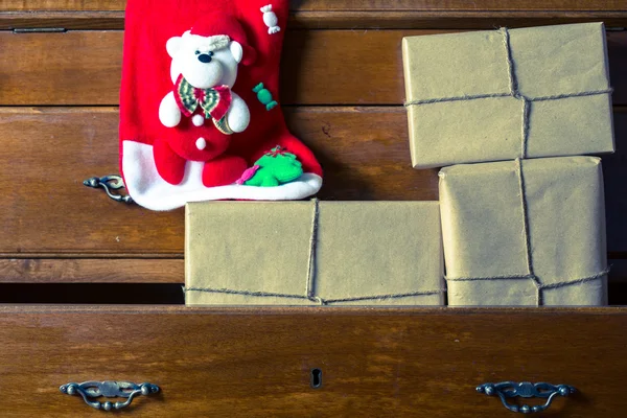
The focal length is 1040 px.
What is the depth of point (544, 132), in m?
1.074
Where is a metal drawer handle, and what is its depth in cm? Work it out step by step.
Location: (109, 392)
Endpoints: (62, 392), (158, 391)
Span in pixels = √((158 − 62)² + (392 − 391)²) = 96 px
Physical span ≈ 9.1 cm
Distance from the camera = focal length × physical span / span in pixels = 1040 × 9.1 / 96 = 98.6 cm
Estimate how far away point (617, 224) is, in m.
1.140
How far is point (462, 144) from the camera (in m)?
1.076
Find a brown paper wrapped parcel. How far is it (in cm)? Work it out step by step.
Location: (312, 253)
Endpoints: (185, 253), (442, 255)
Span in pixels = √((442 − 185)² + (255 − 253)²) = 257 px
Physical span ≈ 26.4 cm
Distance from the camera = focal length × physical span / span in pixels = 1040 × 26.4 / 257 = 106.8 cm
